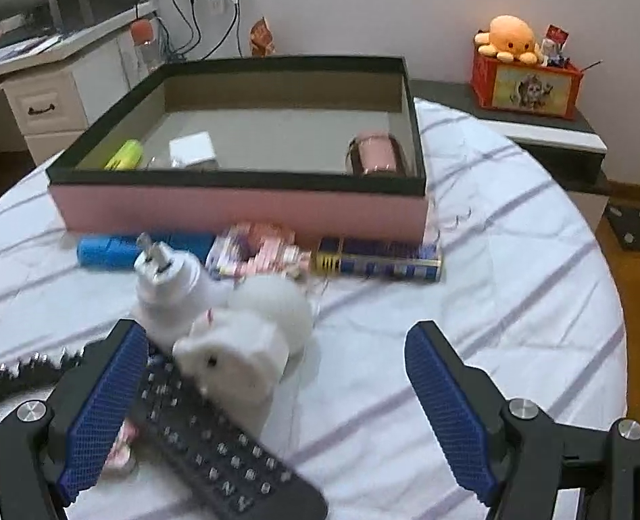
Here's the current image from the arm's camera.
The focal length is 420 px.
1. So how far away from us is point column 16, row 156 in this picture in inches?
Around 73.4 inches.
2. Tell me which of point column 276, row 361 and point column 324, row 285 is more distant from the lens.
Point column 324, row 285.
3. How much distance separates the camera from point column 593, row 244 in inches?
Around 10.6 inches.
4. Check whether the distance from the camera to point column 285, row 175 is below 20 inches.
Yes.
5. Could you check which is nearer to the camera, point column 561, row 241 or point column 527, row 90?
Point column 561, row 241.
